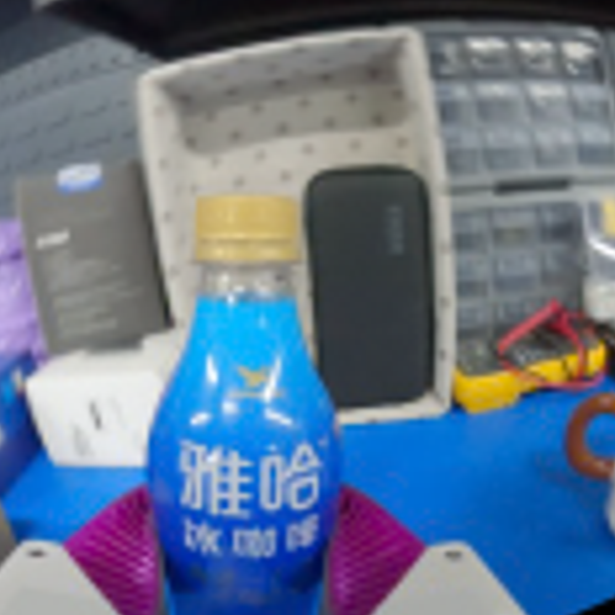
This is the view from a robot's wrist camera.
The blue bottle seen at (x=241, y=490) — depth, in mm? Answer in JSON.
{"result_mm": 94}

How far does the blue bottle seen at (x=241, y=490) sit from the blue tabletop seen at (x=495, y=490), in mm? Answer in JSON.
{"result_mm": 263}

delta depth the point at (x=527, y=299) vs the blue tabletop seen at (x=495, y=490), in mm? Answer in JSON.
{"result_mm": 163}

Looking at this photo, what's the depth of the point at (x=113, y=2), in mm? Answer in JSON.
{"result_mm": 351}

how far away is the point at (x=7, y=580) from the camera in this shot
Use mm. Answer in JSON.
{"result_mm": 67}

